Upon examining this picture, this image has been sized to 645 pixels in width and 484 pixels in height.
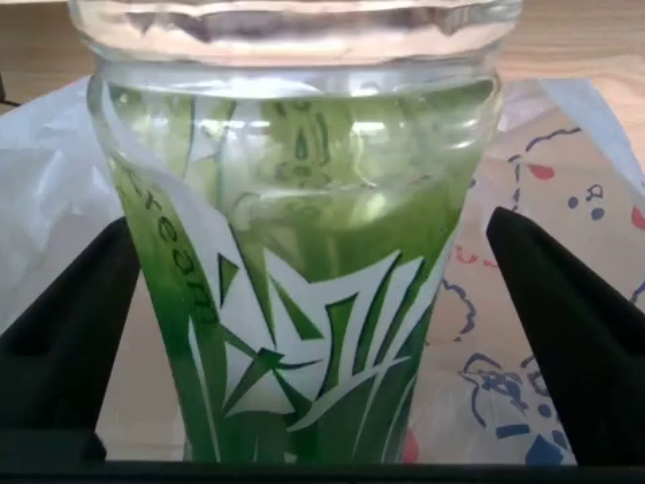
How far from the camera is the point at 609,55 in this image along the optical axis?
0.36 metres

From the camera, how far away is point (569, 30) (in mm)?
348

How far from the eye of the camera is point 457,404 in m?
0.20

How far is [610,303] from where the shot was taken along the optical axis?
0.289ft

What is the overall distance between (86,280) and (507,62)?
373 millimetres

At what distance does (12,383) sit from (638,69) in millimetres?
441

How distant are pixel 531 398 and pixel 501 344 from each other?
0.100ft

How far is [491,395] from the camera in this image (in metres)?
0.20

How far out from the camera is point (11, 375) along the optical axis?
0.218 ft

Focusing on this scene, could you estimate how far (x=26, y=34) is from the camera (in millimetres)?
379

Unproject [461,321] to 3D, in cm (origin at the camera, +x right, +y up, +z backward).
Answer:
(7.3, -4.2, -24.0)

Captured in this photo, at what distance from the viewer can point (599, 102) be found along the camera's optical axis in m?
0.38

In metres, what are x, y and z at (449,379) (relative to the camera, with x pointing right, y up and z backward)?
(0.059, -0.065, -0.213)

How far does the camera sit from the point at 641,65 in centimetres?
35.7

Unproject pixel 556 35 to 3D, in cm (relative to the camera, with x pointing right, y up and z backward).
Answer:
(17.9, 15.8, -35.1)

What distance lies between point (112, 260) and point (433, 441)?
0.15 metres
